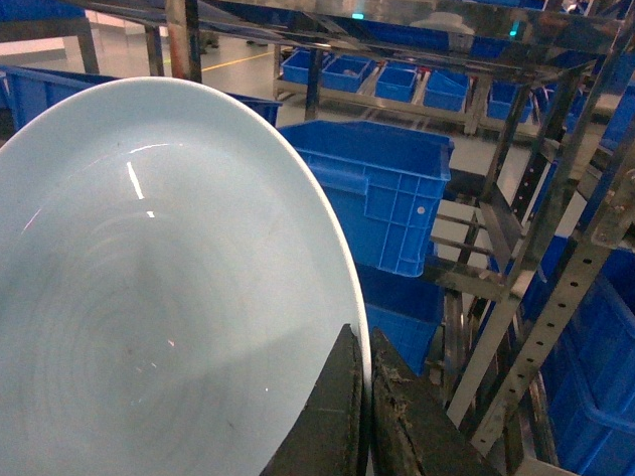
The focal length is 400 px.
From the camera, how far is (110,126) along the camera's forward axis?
5.42 inches

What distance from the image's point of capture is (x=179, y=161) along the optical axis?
13.5 centimetres

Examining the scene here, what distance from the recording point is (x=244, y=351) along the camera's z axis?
0.386 ft

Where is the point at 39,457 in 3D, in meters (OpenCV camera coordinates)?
(-0.088, 0.070, 0.128)

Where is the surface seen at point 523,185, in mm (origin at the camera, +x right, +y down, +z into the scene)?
(645, -164, 1253)

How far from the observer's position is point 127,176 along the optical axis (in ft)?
0.467

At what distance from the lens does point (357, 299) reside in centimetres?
8.9

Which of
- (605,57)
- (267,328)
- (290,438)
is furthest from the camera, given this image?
(605,57)

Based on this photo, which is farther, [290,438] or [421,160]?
[421,160]

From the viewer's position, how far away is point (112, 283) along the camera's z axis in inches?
5.54

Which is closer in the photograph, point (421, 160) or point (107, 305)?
point (107, 305)

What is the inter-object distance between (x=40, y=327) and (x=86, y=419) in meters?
0.037

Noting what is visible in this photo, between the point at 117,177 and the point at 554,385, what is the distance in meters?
0.952

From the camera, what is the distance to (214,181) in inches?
5.06

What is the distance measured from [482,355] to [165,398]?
815 millimetres

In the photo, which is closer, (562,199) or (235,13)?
(562,199)

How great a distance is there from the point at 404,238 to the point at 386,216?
1.69 inches

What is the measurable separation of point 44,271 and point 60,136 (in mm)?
48

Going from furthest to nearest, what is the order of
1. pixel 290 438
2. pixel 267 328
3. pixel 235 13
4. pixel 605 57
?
pixel 235 13 > pixel 605 57 > pixel 267 328 > pixel 290 438

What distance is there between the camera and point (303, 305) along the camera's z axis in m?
0.111

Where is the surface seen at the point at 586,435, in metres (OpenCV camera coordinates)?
(0.481, 0.354, 0.706)

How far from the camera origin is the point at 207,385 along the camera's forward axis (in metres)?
0.121

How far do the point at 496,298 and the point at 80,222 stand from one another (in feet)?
2.383
